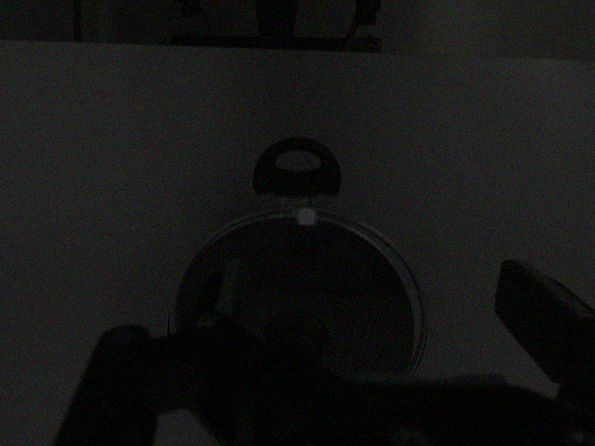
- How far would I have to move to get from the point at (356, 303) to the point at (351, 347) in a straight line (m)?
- The segment joining the point at (356, 303) and the point at (351, 347) has a length of 0.045 m.
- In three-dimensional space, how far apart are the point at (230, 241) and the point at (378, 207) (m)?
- Straight-line distance, the point at (230, 241) to the point at (378, 207): 0.195 m.
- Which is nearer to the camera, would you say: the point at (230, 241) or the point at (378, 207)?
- Of the point at (230, 241) and the point at (378, 207), the one in front from the camera's view is the point at (230, 241).
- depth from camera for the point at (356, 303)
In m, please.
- The distance from the camera to the point at (356, 303) is 0.445 m.
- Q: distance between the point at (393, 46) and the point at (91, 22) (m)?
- The direct distance between the point at (393, 46) and the point at (91, 22) works out to 0.812 m.
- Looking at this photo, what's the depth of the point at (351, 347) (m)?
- Looking through the camera, the point at (351, 347) is about 0.453 m away.
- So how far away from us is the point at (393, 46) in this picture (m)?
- The point at (393, 46) is at a depth of 1.214 m.
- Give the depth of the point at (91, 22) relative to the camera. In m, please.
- From the lens, the point at (91, 22) is about 1.213 m away.
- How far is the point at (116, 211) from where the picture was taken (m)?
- The depth of the point at (116, 211) is 0.530 m.
